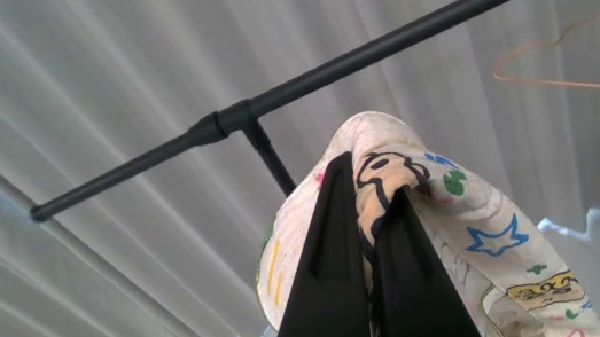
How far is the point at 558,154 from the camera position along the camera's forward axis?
114.8cm

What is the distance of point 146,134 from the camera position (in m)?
1.14

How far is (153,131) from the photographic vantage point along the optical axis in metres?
1.14

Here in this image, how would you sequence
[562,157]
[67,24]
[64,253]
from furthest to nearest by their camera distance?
[64,253]
[562,157]
[67,24]

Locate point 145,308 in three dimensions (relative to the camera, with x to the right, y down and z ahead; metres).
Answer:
(-0.625, 0.572, 1.535)

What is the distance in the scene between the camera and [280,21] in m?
0.97

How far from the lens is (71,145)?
113.3 centimetres

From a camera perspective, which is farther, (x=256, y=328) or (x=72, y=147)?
(x=256, y=328)

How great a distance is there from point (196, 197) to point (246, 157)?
0.23m

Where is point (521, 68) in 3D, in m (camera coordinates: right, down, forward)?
(0.634, -0.287, 1.023)

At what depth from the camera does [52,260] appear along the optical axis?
1383mm

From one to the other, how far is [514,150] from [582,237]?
0.45 meters

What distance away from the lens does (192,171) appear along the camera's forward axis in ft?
4.02

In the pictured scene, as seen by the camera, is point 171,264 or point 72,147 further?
point 171,264

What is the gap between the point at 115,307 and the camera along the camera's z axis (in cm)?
152.1

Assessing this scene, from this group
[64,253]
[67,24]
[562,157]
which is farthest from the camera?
[64,253]

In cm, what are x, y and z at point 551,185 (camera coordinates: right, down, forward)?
(87.7, 5.8, 123.3)

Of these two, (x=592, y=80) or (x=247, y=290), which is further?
(x=247, y=290)

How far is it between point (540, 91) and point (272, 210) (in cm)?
92.6

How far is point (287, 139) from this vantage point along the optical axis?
1.16 meters

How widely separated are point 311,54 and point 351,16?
143mm

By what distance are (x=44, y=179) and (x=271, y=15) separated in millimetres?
859

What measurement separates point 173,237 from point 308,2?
2.974ft
